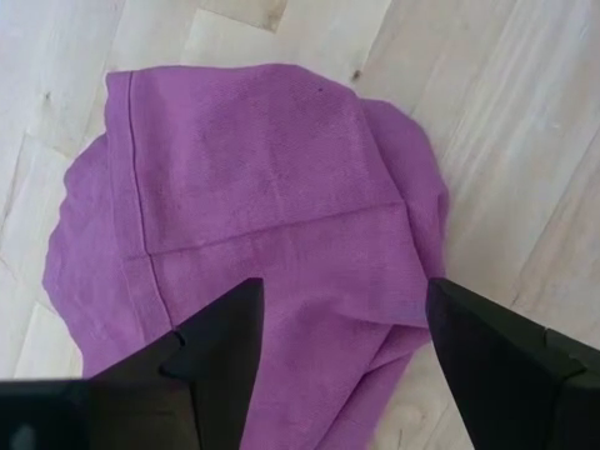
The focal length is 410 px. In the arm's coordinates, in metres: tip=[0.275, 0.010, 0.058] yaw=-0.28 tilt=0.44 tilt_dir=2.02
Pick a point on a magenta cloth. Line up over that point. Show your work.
Magenta cloth: at (259, 214)
Going straight down, the gripper lands at: (376, 275)
Error right in the picture ~ -0.046 m
Error up in the picture ~ 0.024 m
Picture right, in the arm's axes = (cos(yaw), sin(yaw)) = (cos(-0.28), sin(-0.28)) = (0.961, -0.276)
Picture up, in the arm's axes = (-sin(yaw), cos(yaw)) = (0.276, 0.961)
Move = error right * picture right + error up * picture up = -0.046 * (0.961, -0.276) + 0.024 * (0.276, 0.961) = (-0.038, 0.036) m
New position = tip + move = (0.275, 0.010) + (-0.038, 0.036) = (0.237, 0.046) m
Distance to move = sqrt((-0.038)**2 + 0.036**2) = 0.052 m
Already lined up (within 0.02 m)? 0.052 >= 0.02, so no
